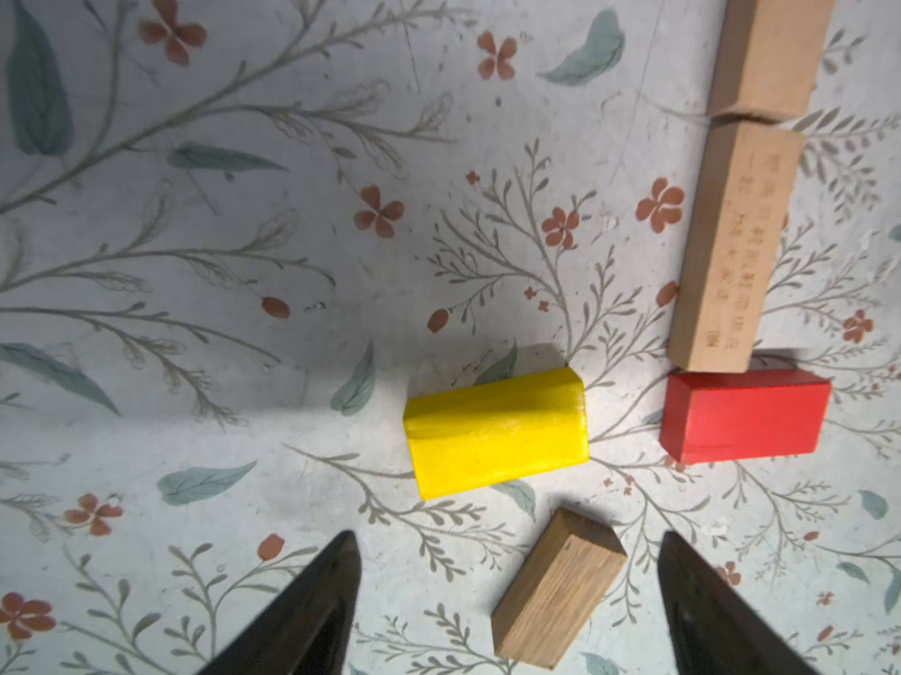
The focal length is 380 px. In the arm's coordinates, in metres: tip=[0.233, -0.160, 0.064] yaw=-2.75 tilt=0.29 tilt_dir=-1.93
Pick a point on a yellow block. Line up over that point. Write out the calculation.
Yellow block: pixel (498, 432)
Spot straight below the gripper: (487, 471)
Error right in the image ≈ 0.004 m
Error up in the image ≈ 0.013 m
Image right, in the arm's axes = (cos(yaw), sin(yaw)) = (cos(-2.75), sin(-2.75)) = (-0.924, -0.382)
Image up, in the arm's axes = (-sin(yaw), cos(yaw)) = (0.382, -0.924)
Move = error right · image right + error up · image up = 0.004 · (-0.924, -0.382) + 0.013 · (0.382, -0.924) = (0.001, -0.014) m
New position = tip + move = (0.233, -0.160) + (0.001, -0.014) = (0.234, -0.174) m
Distance to move = √(0.001² + (-0.014)²) = 0.014 m
Lined up to begin with (within 0.02 m)? 0.014 < 0.02, so yes
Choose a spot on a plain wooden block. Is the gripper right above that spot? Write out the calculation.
Plain wooden block: pixel (577, 558)
Spot straight below the gripper: (487, 471)
Error right in the image ≈ 0.035 m
Error up in the image ≈ -0.041 m
Image right, in the arm's axes = (cos(yaw), sin(yaw)) = (cos(-2.75), sin(-2.75)) = (-0.924, -0.382)
Image up, in the arm's axes = (-sin(yaw), cos(yaw)) = (0.382, -0.924)
Move = error right · image right + error up · image up = 0.035 · (-0.924, -0.382) + (-0.041) · (0.382, -0.924) = (-0.048, 0.025) m
New position = tip + move = (0.233, -0.160) + (-0.048, 0.025) = (0.185, -0.135) m
Distance to move = √((-0.048)² + 0.025²) = 0.054 m
Lined up (within 0.02 m)? 0.054 ≥ 0.02, so no
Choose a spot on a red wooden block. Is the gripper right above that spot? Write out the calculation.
Red wooden block: pixel (753, 413)
Spot straight below the gripper: (487, 471)
Error right in the image ≈ 0.101 m
Error up in the image ≈ 0.011 m
Image right, in the arm's axes = (cos(yaw), sin(yaw)) = (cos(-2.75), sin(-2.75)) = (-0.924, -0.382)
Image up, in the arm's axes = (-sin(yaw), cos(yaw)) = (0.382, -0.924)
Move = error right · image right + error up · image up = 0.101 · (-0.924, -0.382) + 0.011 · (0.382, -0.924) = (-0.089, -0.049) m
New position = tip + move = (0.233, -0.160) + (-0.089, -0.049) = (0.144, -0.209) m
Distance to move = √((-0.089)² + (-0.049)²) = 0.102 m
Lined up (within 0.02 m)? 0.102 ≥ 0.02, so no
